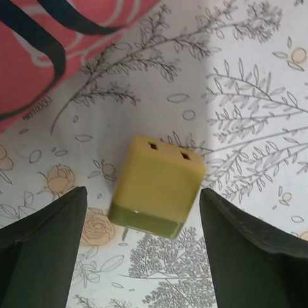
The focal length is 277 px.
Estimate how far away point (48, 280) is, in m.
0.09
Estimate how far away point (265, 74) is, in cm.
14.2
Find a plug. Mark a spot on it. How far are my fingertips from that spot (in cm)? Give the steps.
Where the fingertips would meet: pixel (143, 191), depth ≈ 14.9 cm
Plug: pixel (157, 186), depth ≈ 13.6 cm
Forward = object depth - fingertip depth = 13.6 - 14.9 = -1.3 cm
Right of the fingertips ≈ 0.7 cm
Down from the fingertips ≈ -0.4 cm
Distance = √(forward² + right² + down²) = √((-1.3)² + 0.7² + (-0.4)²) = 1.5 cm
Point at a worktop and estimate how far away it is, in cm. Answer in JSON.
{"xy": [292, 96], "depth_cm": 14.7}
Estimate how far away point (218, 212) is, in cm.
10.9
